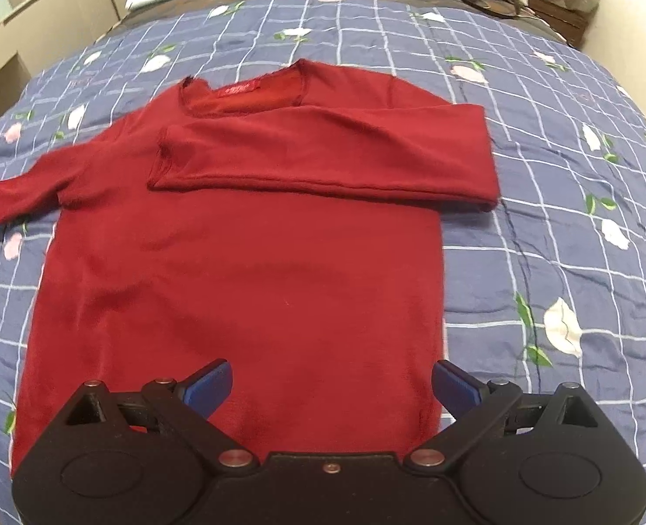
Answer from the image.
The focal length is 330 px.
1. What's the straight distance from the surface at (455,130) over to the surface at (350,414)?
274 mm
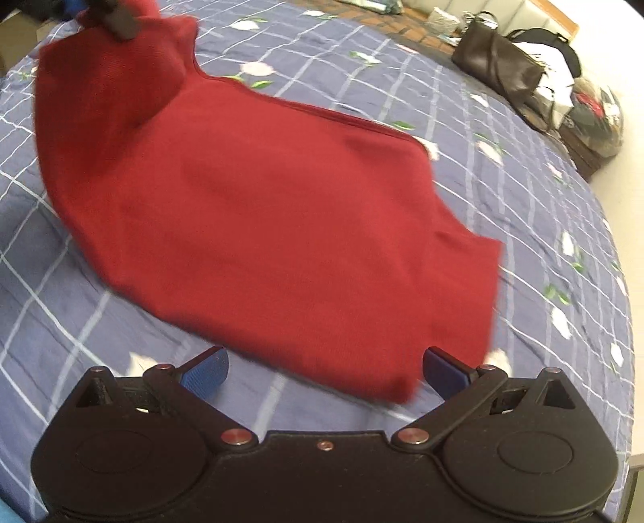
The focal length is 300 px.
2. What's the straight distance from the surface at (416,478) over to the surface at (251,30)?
619 mm
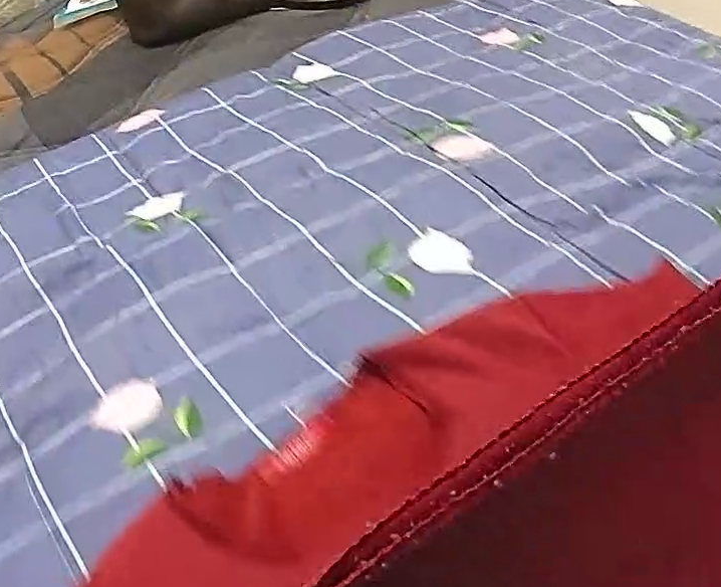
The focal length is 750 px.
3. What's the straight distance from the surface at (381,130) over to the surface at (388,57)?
169 mm
